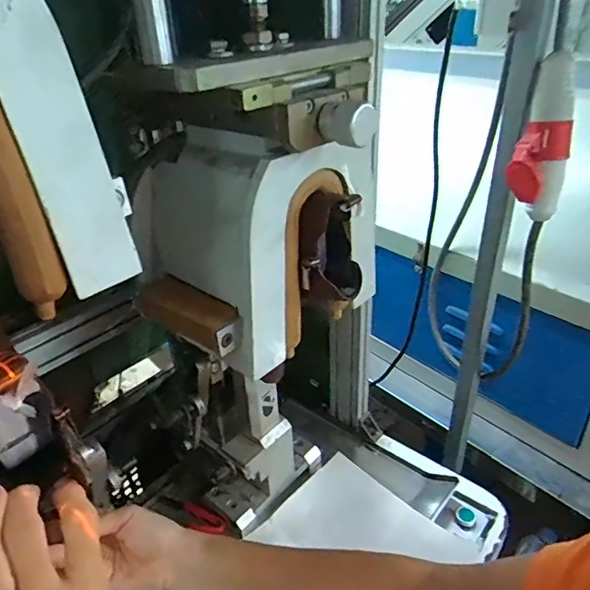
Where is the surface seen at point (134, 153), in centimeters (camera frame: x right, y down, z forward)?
(-16.3, -14.3, 50.9)

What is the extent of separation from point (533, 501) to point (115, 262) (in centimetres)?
89.5

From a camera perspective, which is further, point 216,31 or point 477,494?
point 477,494

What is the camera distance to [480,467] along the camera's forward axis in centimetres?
95.6

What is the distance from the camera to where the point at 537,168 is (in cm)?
59.4

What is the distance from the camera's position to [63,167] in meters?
0.284

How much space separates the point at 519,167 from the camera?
1.980ft

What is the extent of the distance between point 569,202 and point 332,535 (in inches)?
23.99

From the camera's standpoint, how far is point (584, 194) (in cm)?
77.0

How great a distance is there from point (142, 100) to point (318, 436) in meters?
0.617

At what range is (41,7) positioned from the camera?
0.251 m

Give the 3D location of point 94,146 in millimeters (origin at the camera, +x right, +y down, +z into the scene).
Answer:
(-117, -87, 294)

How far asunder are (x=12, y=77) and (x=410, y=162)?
128.1cm

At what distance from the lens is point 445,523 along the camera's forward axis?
725 millimetres

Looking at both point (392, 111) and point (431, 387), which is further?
point (392, 111)

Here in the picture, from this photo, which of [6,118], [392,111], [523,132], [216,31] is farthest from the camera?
[392,111]

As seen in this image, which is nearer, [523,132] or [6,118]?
[6,118]

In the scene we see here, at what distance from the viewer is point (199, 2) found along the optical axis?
0.431m

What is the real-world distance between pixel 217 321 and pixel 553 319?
0.619 m

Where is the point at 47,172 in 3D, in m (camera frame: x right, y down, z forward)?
(-0.138, -0.068, 0.279)

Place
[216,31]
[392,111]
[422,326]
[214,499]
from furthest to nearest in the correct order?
1. [392,111]
2. [422,326]
3. [214,499]
4. [216,31]

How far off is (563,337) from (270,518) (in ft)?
1.838

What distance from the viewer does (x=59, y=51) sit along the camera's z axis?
264mm
